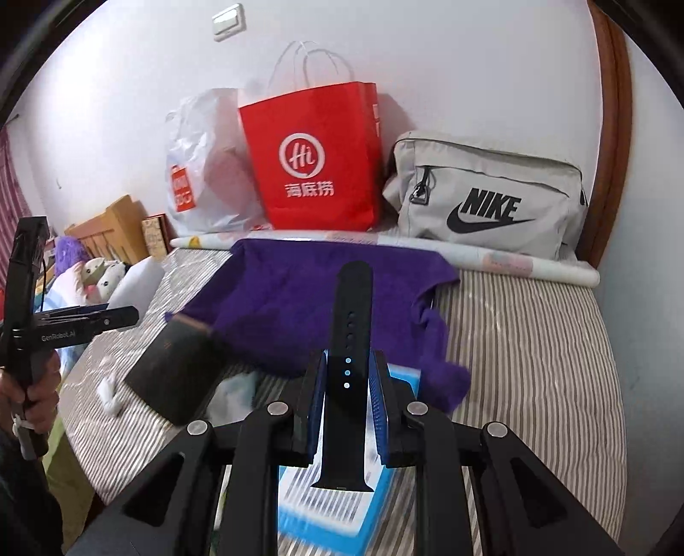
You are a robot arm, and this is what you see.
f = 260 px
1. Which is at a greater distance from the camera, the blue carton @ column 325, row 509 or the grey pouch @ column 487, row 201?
I'd go with the grey pouch.
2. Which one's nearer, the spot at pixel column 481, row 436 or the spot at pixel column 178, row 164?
Should be the spot at pixel column 481, row 436.
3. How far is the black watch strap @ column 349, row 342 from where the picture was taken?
The depth is 11.6cm.
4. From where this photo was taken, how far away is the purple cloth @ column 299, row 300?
The depth is 36.4cm.
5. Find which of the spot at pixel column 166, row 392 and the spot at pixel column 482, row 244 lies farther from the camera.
It would be the spot at pixel column 482, row 244.
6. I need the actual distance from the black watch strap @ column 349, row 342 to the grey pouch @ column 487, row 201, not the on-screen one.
I get 33.7cm.
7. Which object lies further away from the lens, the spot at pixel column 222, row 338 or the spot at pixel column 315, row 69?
Probably the spot at pixel column 315, row 69.
